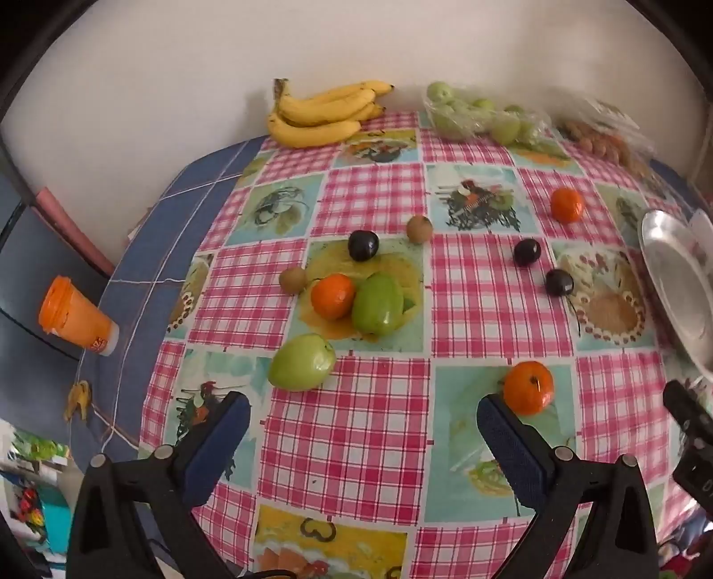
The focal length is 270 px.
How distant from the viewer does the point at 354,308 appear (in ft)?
0.644

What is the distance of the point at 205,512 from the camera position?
0.531ft

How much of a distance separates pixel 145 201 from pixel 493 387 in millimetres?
982

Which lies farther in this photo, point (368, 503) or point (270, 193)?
point (270, 193)

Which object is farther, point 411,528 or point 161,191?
point 161,191

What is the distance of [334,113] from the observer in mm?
335

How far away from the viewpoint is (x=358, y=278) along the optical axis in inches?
9.49

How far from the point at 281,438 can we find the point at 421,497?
0.111m

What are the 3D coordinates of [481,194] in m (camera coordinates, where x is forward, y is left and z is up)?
(0.264, -0.134, 0.133)

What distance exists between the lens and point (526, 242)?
0.655 ft

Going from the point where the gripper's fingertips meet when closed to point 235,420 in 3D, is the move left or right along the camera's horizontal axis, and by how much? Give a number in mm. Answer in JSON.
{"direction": "left", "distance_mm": 45}

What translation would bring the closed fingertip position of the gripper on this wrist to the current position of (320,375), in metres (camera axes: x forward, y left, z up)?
(0.049, 0.027, -0.007)

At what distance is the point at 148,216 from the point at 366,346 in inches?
22.56

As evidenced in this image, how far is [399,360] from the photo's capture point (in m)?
0.200

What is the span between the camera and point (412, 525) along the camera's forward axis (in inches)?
5.53

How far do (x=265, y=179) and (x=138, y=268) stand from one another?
268 mm

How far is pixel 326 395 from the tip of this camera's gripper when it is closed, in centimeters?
7.7

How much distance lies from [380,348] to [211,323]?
17.7 centimetres

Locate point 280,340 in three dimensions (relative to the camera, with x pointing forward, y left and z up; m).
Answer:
(0.228, 0.070, -0.023)

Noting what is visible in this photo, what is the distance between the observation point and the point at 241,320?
24.6cm

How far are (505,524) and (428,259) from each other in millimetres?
226

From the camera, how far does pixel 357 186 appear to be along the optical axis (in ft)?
0.995

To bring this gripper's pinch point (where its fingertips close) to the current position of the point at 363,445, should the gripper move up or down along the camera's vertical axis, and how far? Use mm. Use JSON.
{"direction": "down", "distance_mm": 57}

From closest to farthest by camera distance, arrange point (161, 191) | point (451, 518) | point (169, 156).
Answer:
point (451, 518), point (169, 156), point (161, 191)

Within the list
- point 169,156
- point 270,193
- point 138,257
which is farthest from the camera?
point 169,156

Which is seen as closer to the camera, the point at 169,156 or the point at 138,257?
the point at 138,257

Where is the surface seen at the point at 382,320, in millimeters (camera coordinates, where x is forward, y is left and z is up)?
(188, -15, -5)
